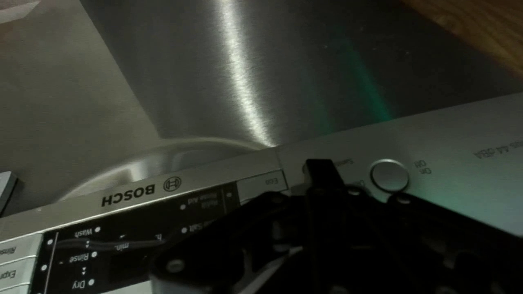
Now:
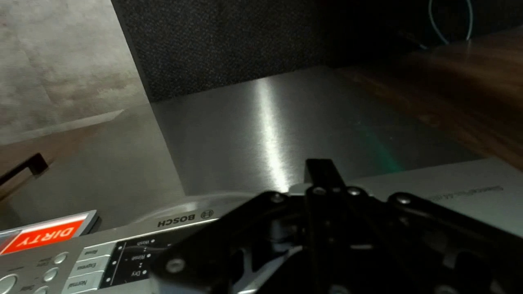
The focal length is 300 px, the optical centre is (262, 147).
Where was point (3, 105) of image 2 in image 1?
out of view
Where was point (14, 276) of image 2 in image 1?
out of view
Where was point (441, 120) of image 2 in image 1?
[462, 24]
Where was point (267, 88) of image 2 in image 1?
out of view
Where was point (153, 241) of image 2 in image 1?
[97, 229]
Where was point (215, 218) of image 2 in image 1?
[185, 191]
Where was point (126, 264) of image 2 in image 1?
[61, 270]
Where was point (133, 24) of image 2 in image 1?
out of view
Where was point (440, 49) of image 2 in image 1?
out of view
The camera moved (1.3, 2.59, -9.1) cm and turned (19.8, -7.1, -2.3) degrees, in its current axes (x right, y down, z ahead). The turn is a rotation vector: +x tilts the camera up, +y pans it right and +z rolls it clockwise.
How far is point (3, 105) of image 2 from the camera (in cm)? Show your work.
Same point in image 1: out of view, so can't triangulate
Estimated depth: about 98.4 cm
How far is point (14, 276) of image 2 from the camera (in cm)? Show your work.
Same point in image 1: out of view, so can't triangulate
Estimated depth: about 25.8 cm
